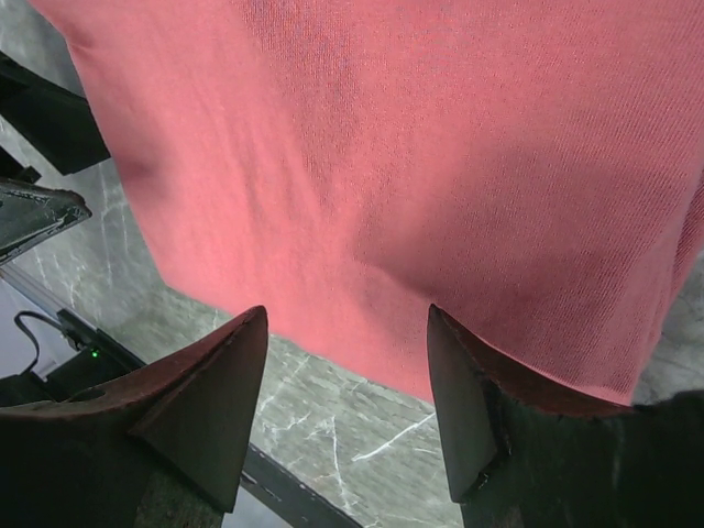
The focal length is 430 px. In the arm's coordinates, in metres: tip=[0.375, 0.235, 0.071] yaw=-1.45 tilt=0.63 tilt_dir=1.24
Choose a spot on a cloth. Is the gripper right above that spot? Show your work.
Cloth: at (345, 165)
Going straight down, the gripper lands at: (384, 277)
Offset right in the image ≈ -0.016 m
Offset up in the image ≈ 0.041 m
Image right, in the arm's axes = (cos(yaw), sin(yaw)) = (cos(-1.45), sin(-1.45)) = (0.121, -0.993)
Image up, in the arm's axes = (-sin(yaw), cos(yaw)) = (0.993, 0.121)
Move = offset right * image right + offset up * image up = -0.016 * (0.121, -0.993) + 0.041 * (0.993, 0.121) = (0.039, 0.021) m
Goal = tip + move = (0.375, 0.235) + (0.039, 0.021) = (0.414, 0.256) m
Length of the move = sqrt(0.039^2 + 0.021^2) = 0.044 m
Lined up (within 0.02 m)? 0.044 >= 0.02, so no
